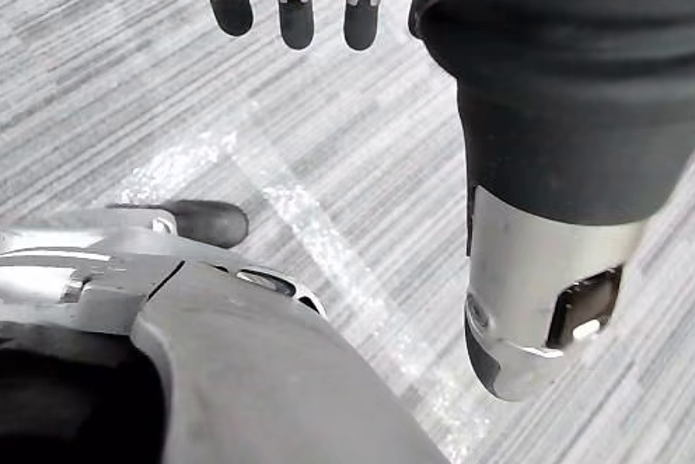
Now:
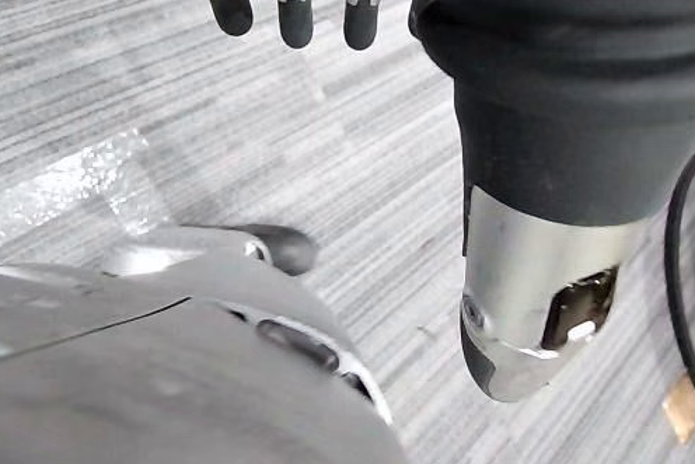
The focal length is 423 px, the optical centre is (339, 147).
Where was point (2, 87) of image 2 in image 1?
[130, 70]
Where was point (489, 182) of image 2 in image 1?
on the gripper
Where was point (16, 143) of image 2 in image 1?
[151, 117]
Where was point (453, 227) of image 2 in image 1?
hidden
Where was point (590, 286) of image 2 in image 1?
on the gripper
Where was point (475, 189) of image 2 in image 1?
on the gripper
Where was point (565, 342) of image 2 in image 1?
on the gripper
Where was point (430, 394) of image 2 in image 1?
hidden
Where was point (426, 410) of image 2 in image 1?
hidden
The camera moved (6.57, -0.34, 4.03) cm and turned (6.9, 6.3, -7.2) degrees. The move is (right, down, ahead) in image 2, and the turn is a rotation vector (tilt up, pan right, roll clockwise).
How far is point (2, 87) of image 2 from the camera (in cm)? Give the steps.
Same point in image 1: (130, 70)
Lens distortion: small
Corrected for the turn = (130, 70) rotated by (-6.9, -6.3, 7.2) degrees = (82, 89)
Disparity in x = 82 − 2 = 80 px
Pixels from centre = 82 − 339 = -257 px
Depth = (focal length × move right − pixels from centre × move ahead) ÷ disparity = (423 × 6.57 − (-257) × 4.03) ÷ 80 = (2779.11 − (-1035.71)) ÷ 80 = 3814.82 ÷ 80 = 47.7 cm
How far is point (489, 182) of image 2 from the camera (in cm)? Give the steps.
Same point in image 1: it moves with the camera, so can't triangulate
Estimated depth ≈ 7.7 cm
